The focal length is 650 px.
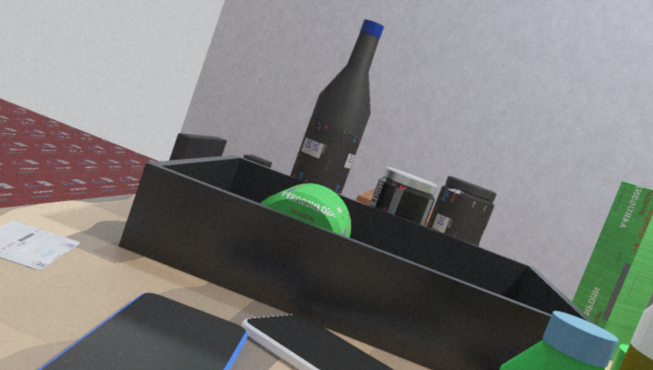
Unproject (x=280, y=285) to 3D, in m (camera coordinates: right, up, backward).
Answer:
(-0.038, -0.082, -0.533)

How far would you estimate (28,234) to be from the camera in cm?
49.4

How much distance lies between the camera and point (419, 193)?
34.53 inches

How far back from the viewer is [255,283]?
535 millimetres

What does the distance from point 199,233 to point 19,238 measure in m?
0.135

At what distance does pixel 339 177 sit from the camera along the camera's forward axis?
87.9cm

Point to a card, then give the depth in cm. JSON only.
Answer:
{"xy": [25, 245], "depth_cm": 46.8}

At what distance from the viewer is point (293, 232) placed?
0.529 meters

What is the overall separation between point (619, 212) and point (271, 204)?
1.560 ft

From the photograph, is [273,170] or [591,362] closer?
[591,362]

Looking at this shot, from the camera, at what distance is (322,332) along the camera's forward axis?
492mm

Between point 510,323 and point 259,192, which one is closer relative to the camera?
point 510,323

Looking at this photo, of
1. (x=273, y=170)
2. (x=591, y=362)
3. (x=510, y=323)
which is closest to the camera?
(x=591, y=362)

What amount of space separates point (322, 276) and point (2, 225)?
0.248 m

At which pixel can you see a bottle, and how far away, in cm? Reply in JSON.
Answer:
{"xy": [339, 118], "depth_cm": 86.1}

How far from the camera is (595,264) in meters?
0.819

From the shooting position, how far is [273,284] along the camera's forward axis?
53.3 centimetres

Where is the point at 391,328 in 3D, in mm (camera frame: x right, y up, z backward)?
(53, -115, -525)

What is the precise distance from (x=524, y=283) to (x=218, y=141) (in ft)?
6.735
